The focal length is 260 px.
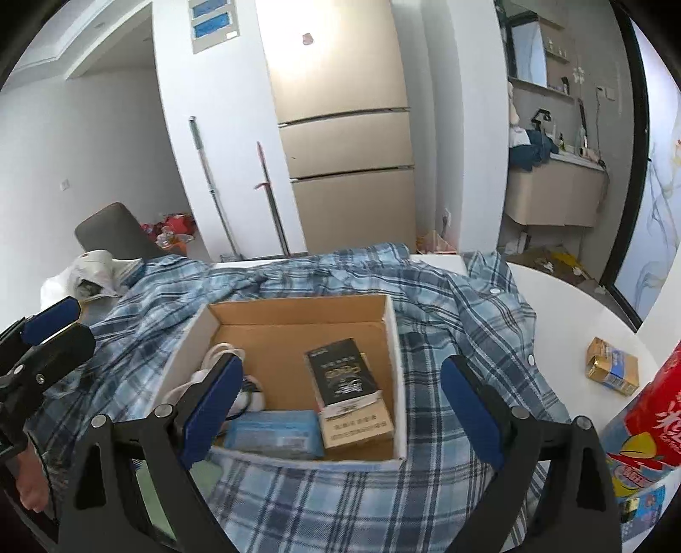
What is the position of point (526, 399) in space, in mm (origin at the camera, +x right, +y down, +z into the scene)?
(155, 96, 161)

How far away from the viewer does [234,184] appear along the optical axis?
5.055ft

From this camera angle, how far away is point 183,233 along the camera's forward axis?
8.315 feet

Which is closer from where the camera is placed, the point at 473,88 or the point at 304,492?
the point at 304,492

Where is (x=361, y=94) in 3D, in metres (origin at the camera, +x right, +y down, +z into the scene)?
(0.083, -0.718, 0.800)

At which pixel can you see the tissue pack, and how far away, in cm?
(274, 434), 18.5 cm

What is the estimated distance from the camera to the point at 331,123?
0.88m

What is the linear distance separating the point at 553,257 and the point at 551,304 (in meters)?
1.83

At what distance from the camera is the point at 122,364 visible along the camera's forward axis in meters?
0.28

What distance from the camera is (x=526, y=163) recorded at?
91.3cm

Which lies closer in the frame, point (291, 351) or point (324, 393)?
point (324, 393)

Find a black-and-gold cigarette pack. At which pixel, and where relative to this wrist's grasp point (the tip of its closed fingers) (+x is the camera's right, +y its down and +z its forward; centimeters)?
(347,391), offset (0.5, 4.9, 6.5)

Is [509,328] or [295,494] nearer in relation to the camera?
[295,494]

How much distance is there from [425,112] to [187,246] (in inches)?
98.89

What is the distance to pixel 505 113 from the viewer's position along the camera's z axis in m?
0.81

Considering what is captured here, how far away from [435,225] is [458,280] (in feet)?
4.92

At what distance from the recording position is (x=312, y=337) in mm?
303

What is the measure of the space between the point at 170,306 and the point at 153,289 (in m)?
0.07

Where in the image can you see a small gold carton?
(613,370)

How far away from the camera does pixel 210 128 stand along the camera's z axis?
129.8 centimetres
